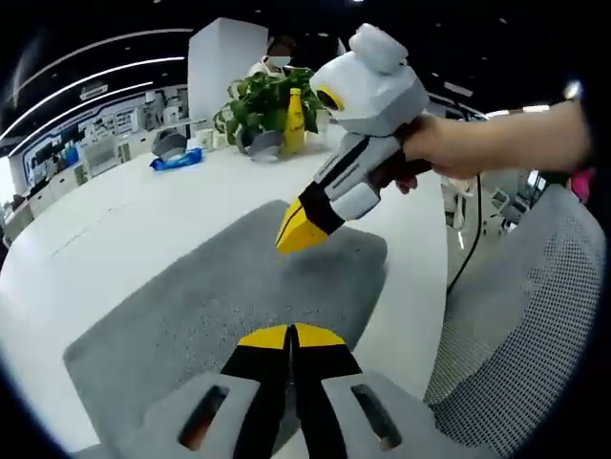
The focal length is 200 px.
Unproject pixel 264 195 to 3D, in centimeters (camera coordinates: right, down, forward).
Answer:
(-5.9, -6.6, 35.5)

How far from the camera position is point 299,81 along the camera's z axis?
1.640 feet

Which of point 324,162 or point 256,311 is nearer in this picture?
point 256,311

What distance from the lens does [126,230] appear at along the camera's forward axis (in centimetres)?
25.3

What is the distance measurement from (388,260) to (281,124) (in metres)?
0.464

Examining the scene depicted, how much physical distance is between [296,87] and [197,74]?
345.0 centimetres

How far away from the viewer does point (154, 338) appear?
12.7 centimetres

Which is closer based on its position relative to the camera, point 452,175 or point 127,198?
point 452,175

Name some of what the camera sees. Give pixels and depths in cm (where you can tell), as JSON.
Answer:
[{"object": "potted plant", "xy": [263, 96], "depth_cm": 49.2}, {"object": "yellow bottle", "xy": [294, 120], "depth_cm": 51.9}, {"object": "blue packet", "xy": [177, 160], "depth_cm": 49.5}, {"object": "grey mesh chair", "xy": [535, 316]}, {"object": "white table", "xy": [143, 220], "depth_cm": 28.0}, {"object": "grey towel", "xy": [210, 306], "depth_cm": 16.4}]

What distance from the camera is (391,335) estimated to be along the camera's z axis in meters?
0.150

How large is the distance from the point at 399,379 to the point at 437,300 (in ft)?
0.344

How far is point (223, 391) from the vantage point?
4.8cm

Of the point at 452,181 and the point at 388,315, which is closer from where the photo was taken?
the point at 388,315

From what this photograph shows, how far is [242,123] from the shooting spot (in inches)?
21.70

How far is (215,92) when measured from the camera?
7.738 ft

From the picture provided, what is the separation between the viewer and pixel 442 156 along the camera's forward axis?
0.121 meters

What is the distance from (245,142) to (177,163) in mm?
222

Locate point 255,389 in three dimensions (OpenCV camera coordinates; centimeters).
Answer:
(-1.4, 5.1, 5.0)
